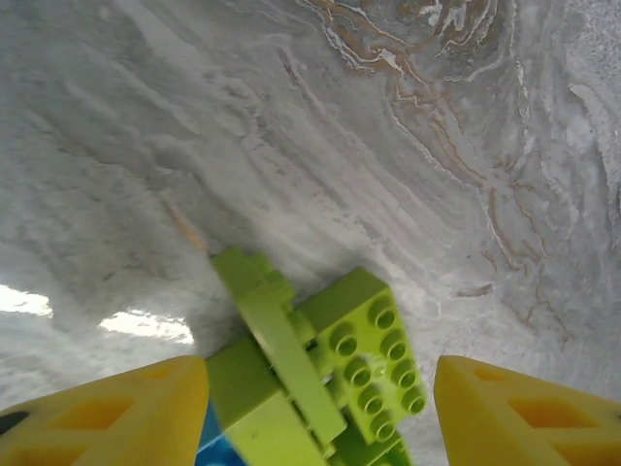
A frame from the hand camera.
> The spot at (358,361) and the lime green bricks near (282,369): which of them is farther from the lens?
I'd go with the spot at (358,361).
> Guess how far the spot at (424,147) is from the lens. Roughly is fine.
Estimated at 14 centimeters.
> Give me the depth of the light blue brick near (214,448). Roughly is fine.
Its depth is about 11 centimeters.
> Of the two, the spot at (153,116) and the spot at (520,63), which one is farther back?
The spot at (520,63), I'd say.
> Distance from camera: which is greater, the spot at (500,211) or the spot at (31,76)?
My answer is the spot at (500,211).
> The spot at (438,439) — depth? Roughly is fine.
Its depth is about 21 centimeters.
